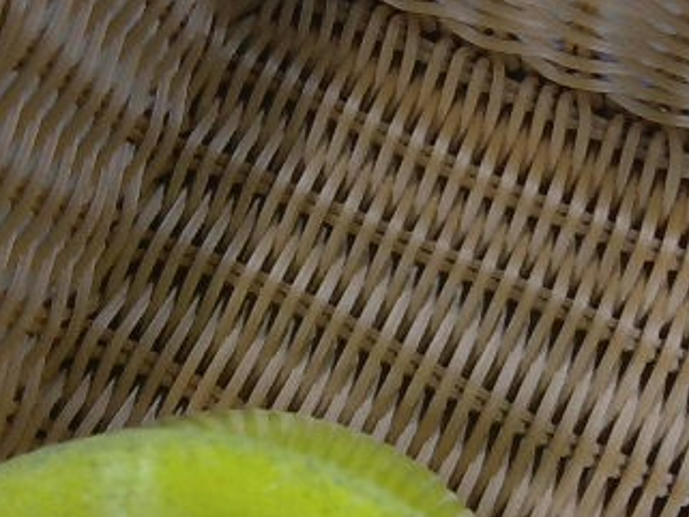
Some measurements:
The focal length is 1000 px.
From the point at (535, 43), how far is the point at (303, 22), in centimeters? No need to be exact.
5 centimeters
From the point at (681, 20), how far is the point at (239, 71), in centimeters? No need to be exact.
10 centimeters
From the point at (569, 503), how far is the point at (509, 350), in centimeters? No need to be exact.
3 centimeters
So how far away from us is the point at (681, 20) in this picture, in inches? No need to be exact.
8 inches
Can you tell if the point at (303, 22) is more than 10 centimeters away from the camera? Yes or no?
Yes
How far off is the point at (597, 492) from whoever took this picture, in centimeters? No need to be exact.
21 centimeters
